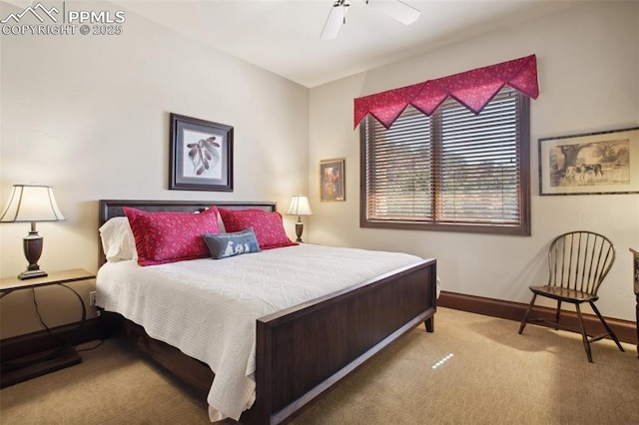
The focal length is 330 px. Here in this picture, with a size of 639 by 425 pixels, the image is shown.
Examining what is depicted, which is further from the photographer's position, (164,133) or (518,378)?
(164,133)

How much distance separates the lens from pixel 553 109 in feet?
9.45

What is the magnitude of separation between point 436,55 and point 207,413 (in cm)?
378

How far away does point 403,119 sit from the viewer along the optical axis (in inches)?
149

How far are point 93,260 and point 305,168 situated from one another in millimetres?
2769

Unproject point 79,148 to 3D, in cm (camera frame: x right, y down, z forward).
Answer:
(-192, -51, 261)

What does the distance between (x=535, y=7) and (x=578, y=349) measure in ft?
9.17

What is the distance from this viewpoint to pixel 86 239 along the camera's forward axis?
265 centimetres

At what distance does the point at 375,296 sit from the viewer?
2.05m

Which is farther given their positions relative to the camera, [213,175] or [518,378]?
[213,175]

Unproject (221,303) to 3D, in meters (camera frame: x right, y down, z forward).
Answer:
(-0.46, 0.43, 1.52)

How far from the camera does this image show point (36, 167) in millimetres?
2404

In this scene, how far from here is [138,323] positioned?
6.73 ft

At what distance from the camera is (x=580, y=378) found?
2.01 metres

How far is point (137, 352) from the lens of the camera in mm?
2391

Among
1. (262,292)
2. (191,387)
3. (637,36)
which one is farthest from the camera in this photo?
(637,36)

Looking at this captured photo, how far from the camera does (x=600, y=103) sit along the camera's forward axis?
268 centimetres

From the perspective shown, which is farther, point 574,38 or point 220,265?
point 574,38

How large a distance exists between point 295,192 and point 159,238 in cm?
233

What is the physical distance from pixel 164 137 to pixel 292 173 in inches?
69.0

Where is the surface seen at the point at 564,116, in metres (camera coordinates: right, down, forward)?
(2.12, -0.83, 2.83)

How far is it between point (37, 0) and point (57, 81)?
0.57 m

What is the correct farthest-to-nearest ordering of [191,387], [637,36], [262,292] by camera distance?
[637,36], [191,387], [262,292]
